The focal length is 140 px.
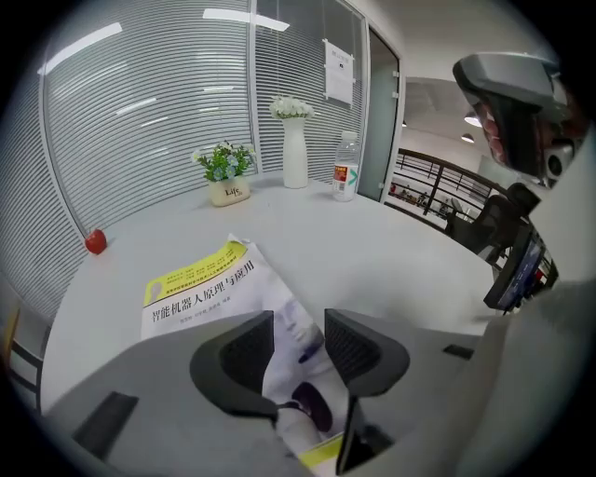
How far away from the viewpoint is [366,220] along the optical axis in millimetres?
307

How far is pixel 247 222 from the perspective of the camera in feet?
1.000

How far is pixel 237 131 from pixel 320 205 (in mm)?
666

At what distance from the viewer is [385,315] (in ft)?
0.433

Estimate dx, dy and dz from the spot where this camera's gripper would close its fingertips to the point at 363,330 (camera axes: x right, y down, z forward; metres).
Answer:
(0.030, 0.000, -0.040)

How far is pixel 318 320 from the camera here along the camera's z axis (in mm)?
133

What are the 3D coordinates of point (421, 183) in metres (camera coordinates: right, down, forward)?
(2.291, -1.047, 2.027)

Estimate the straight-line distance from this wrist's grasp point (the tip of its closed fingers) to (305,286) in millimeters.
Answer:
59

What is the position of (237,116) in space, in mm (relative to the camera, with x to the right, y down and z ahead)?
(-324, -649, 563)

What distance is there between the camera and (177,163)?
1.674ft

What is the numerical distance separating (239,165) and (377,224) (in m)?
0.403

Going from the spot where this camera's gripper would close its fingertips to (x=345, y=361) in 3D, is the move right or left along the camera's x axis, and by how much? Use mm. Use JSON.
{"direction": "right", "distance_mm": 24}

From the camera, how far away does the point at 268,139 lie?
72.4cm

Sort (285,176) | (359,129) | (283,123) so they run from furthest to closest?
(359,129), (285,176), (283,123)

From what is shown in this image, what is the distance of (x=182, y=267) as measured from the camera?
192 mm

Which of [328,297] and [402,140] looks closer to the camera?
[328,297]

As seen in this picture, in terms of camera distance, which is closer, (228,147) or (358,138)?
(228,147)

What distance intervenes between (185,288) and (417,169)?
11.914 feet

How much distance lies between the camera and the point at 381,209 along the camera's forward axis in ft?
1.190

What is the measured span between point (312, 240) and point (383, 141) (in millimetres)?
2301

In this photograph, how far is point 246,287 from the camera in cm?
15.6

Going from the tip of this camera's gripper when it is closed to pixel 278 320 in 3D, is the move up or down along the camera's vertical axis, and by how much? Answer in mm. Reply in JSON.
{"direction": "down", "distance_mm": 24}

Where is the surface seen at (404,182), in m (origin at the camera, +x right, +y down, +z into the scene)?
(2.071, -1.133, 2.252)

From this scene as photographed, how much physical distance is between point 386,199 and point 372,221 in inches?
92.04

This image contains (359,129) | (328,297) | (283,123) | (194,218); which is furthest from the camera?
(359,129)

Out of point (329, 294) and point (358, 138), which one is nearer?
point (329, 294)

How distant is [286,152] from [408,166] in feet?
10.417
